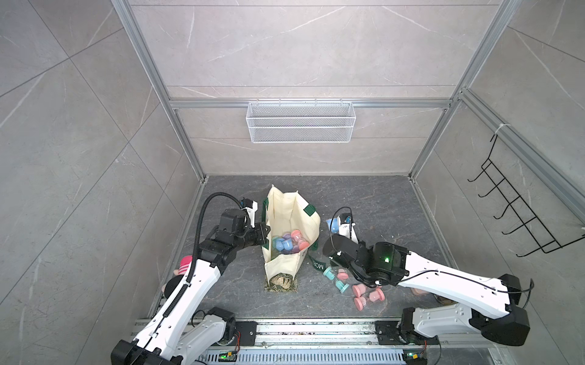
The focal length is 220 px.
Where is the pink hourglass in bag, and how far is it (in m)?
(296, 235), 0.915 m
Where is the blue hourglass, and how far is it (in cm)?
(288, 244), 86.4 cm
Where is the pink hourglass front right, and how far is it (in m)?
(378, 295), 0.816 m
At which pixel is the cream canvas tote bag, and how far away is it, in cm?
(287, 211), 96.2 cm
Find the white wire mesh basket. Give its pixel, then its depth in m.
(332, 124), 0.903 m
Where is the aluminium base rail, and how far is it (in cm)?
(290, 342), 74.4 cm
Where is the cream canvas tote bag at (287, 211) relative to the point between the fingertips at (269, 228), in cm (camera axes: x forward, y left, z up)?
18.4, -5.3, 4.4
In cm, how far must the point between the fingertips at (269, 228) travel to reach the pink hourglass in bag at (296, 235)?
17.4
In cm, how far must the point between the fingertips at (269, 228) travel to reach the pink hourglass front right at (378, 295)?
46.9
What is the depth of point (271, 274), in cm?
76.1
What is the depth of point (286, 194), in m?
0.862
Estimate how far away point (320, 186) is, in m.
1.184
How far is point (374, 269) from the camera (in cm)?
46.0
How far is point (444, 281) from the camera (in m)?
0.430
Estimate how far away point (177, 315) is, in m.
0.427
